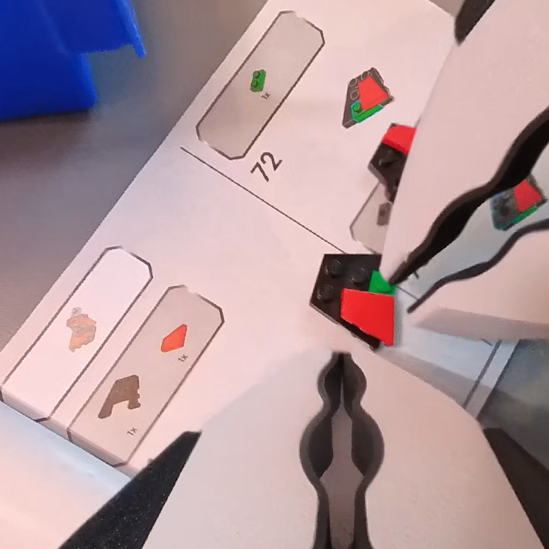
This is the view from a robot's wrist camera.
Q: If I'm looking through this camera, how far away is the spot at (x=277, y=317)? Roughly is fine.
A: approximately 0.15 m
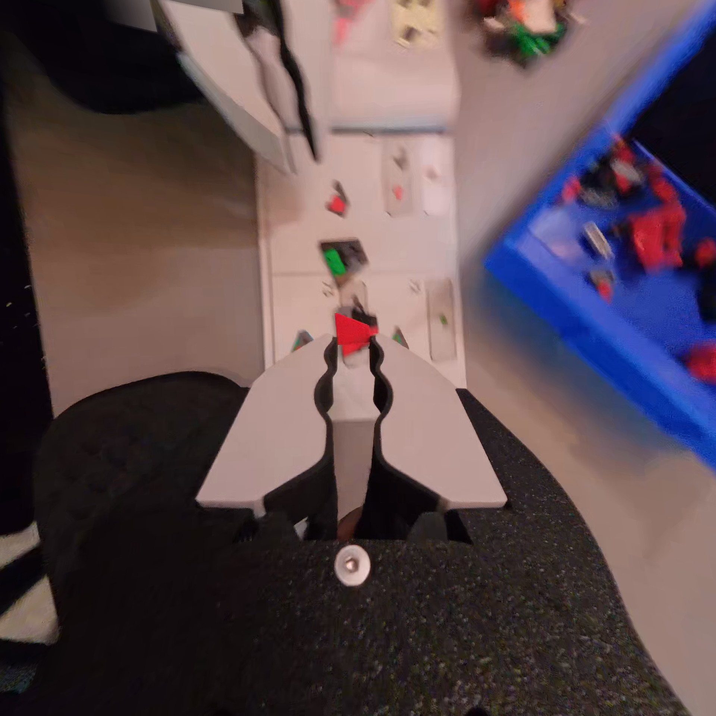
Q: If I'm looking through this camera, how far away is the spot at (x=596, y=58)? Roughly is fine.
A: approximately 0.21 m
